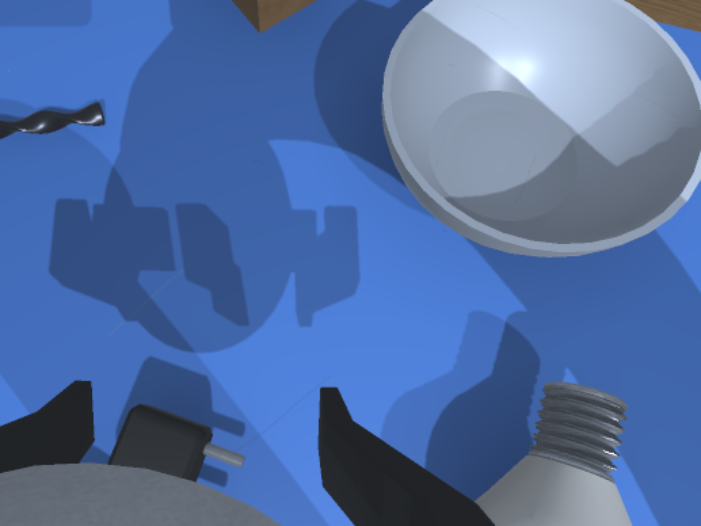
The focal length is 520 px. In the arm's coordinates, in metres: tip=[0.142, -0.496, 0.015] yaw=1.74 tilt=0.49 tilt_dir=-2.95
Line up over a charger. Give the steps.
Charger: at (167, 443)
Where the gripper would land: (227, 418)
Gap right in the image ≈ -0.017 m
Gap up in the image ≈ -0.009 m
Image right, in the arm's axes = (cos(yaw), sin(yaw)) = (cos(1.74), sin(1.74)) = (-0.168, 0.986)
Image up, in the arm's axes = (-sin(yaw), cos(yaw)) = (-0.986, -0.168)
Move = gap right * image right + gap up * image up = -0.017 * (-0.168, 0.986) + (-0.009) * (-0.986, -0.168) = (0.012, -0.015) m
Target = tip + move = (0.142, -0.496) + (0.012, -0.015) = (0.154, -0.511) m
Distance to move = sqrt(0.012^2 + (-0.015)^2) = 0.019 m
Already lined up (within 0.02 m)? 0.019 < 0.02, so yes
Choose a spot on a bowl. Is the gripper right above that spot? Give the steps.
Bowl: at (544, 115)
Where the gripper would land: (227, 418)
Gap right in the image ≈ 0.138 m
Gap up in the image ≈ 0.136 m
Image right, in the arm's axes = (cos(yaw), sin(yaw)) = (cos(1.74), sin(1.74)) = (-0.168, 0.986)
Image up, in the arm's axes = (-sin(yaw), cos(yaw)) = (-0.986, -0.168)
Move = gap right * image right + gap up * image up = 0.138 * (-0.168, 0.986) + 0.136 * (-0.986, -0.168) = (-0.157, 0.113) m
Target = tip + move = (0.142, -0.496) + (-0.157, 0.113) = (-0.015, -0.383) m
Distance to move = sqrt((-0.157)^2 + 0.113^2) = 0.193 m
Lined up (within 0.02 m)? 0.193 >= 0.02, so no
